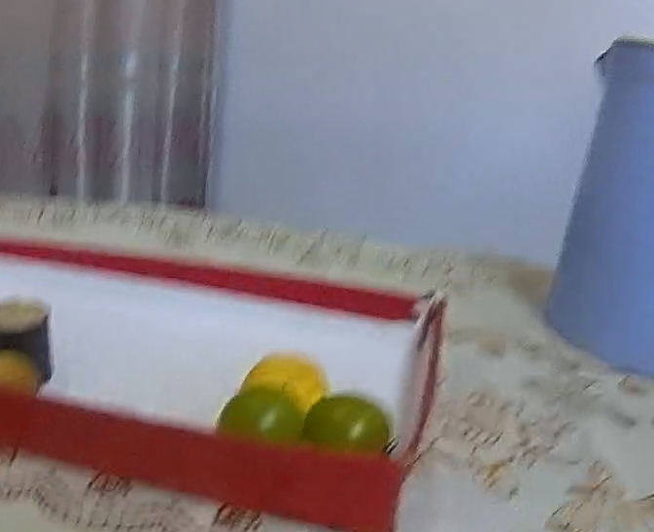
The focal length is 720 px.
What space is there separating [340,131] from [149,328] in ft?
3.20

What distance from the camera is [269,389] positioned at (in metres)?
0.29

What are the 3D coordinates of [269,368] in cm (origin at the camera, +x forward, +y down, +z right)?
(33.1, 4.7, -2.6)

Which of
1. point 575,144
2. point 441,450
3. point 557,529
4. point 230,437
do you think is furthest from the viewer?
point 575,144

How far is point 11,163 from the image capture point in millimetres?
1137

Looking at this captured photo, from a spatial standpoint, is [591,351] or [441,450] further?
[591,351]

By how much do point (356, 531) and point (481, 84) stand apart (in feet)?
3.44

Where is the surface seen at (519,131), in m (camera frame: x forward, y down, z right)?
(1.169, -0.228, 0.321)

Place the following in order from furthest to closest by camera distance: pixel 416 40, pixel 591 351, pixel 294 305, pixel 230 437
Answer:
pixel 416 40 → pixel 591 351 → pixel 294 305 → pixel 230 437

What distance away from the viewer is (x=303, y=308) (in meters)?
0.44

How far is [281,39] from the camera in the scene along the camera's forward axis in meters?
1.37

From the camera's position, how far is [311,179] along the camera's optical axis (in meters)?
1.39

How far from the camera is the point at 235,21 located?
142.0cm

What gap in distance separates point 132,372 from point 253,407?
108mm

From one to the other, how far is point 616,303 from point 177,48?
1172mm

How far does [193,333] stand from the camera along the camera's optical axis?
421mm

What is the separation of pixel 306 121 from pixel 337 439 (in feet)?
3.78

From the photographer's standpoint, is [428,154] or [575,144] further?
[428,154]

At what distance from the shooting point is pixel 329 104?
1.34 m

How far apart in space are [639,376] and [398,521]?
27.1 cm

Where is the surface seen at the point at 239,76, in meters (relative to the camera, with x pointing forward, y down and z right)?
(1.436, -0.388, -0.169)

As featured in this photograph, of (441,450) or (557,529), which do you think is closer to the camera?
(557,529)

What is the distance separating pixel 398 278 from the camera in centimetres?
60.7
